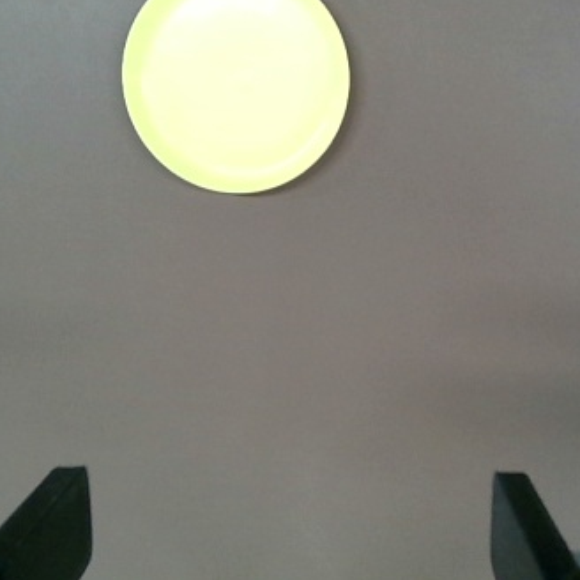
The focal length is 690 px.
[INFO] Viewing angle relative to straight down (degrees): 15
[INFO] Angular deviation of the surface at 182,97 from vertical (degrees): 89
